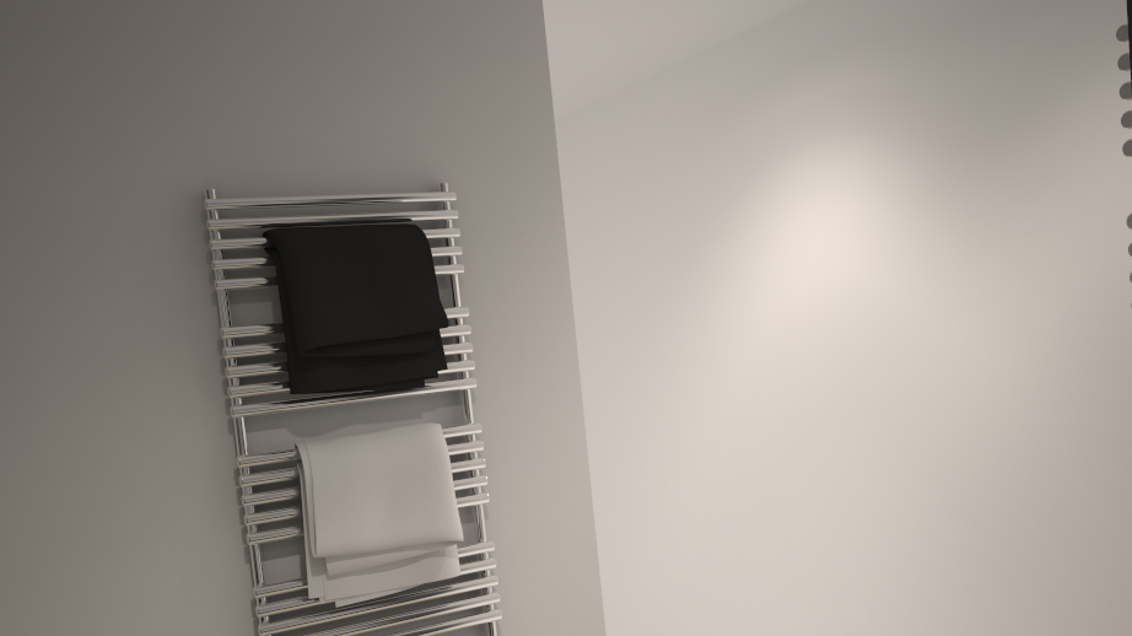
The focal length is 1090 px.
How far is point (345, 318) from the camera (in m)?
1.907
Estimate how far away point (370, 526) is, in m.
1.965
